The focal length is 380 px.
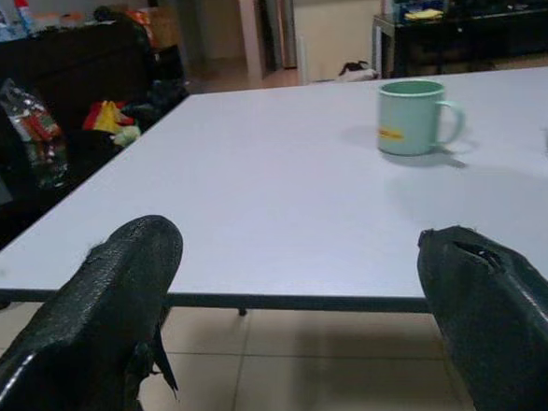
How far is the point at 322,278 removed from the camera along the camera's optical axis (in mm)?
306

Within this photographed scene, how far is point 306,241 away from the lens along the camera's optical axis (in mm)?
351

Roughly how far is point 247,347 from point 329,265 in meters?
0.793

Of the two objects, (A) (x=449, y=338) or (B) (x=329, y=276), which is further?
(B) (x=329, y=276)

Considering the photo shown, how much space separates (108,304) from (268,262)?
27.1 cm

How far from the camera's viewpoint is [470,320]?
0.254 ft

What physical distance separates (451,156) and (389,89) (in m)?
0.117

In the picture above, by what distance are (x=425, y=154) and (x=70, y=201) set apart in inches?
18.06

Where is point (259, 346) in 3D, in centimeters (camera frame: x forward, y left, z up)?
(102.8, 4.1, -38.4)

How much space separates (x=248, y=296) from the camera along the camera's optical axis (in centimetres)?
30.0

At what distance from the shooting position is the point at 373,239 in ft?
1.125

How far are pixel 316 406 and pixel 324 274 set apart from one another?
2.289 feet

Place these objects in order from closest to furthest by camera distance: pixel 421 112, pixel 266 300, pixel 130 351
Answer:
pixel 130 351
pixel 266 300
pixel 421 112

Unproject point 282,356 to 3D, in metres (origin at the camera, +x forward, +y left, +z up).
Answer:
(0.995, -0.022, -0.398)

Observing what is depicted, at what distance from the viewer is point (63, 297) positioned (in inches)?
2.49

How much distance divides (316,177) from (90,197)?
0.963 feet

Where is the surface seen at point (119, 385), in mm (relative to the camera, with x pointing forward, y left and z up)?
(66, 27, -32)

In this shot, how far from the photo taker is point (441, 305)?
0.292 ft

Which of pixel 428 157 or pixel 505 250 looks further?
pixel 428 157

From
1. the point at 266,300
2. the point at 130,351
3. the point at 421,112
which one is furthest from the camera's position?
the point at 421,112

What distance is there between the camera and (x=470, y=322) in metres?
0.077

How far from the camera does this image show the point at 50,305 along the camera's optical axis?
0.062 meters
